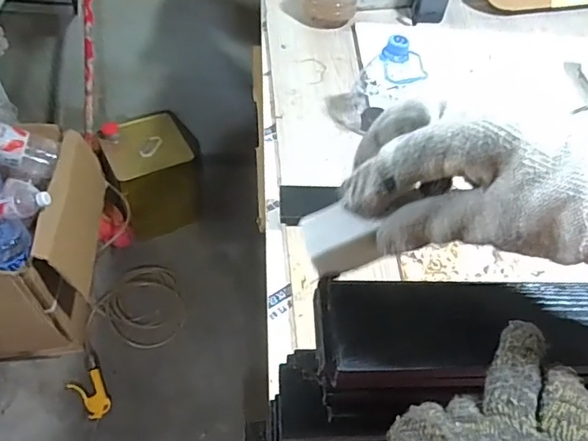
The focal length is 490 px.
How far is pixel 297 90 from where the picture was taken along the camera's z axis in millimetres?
823

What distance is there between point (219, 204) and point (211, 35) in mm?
562

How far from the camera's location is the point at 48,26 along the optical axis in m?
1.67

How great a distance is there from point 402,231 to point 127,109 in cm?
168.6

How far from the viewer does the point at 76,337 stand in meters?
1.43

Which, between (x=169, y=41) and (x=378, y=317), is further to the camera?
(x=169, y=41)

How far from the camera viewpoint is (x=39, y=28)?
1689mm

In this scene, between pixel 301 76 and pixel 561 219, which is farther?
pixel 301 76

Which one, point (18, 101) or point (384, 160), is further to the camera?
point (18, 101)

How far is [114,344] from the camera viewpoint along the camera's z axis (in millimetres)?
1471

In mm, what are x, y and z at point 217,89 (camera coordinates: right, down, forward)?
(-248, -426, 1670)

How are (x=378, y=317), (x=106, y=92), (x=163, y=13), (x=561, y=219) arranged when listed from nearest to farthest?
(x=561, y=219)
(x=378, y=317)
(x=163, y=13)
(x=106, y=92)

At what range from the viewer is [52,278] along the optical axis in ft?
3.94

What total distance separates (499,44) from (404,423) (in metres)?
0.92

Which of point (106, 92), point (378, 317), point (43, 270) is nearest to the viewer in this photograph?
point (378, 317)

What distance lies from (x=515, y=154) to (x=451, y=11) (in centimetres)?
93.4

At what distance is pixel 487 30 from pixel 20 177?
44.26 inches

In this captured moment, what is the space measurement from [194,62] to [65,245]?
0.74 metres

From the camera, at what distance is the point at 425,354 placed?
0.44m

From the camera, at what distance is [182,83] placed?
5.508ft

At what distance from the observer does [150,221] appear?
5.738ft

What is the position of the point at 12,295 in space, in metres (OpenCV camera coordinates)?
(-0.640, 0.174, 1.146)

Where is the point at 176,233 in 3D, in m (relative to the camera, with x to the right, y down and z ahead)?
(-0.417, 0.049, 1.784)
